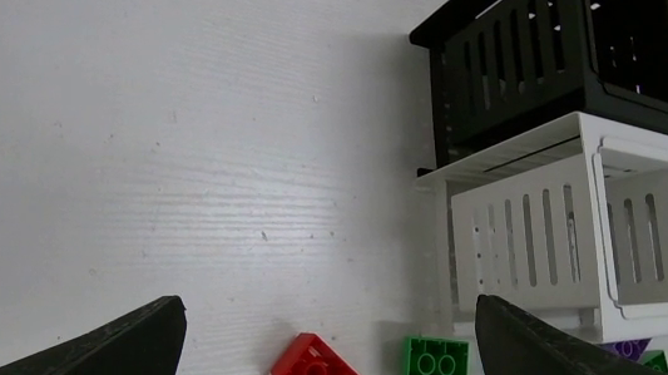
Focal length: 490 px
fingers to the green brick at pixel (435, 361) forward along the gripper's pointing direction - 0.058 m
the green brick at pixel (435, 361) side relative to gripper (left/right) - Right
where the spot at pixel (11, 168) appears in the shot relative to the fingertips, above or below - Above
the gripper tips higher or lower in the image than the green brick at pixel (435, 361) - Higher
